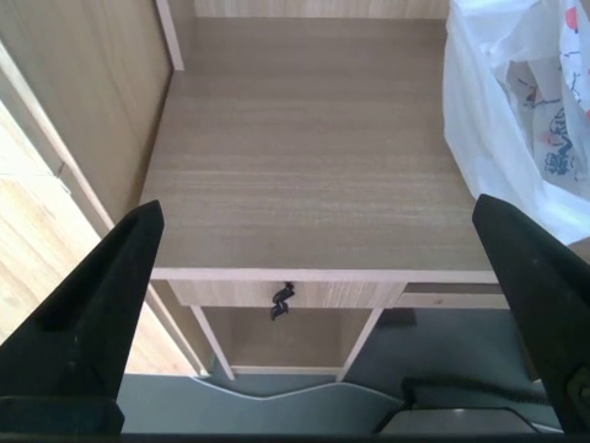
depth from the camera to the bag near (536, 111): 54.7 centimetres
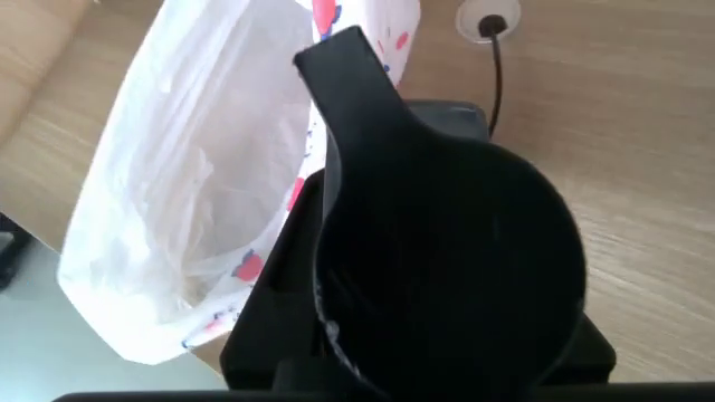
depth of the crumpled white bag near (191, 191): 35.5 centimetres
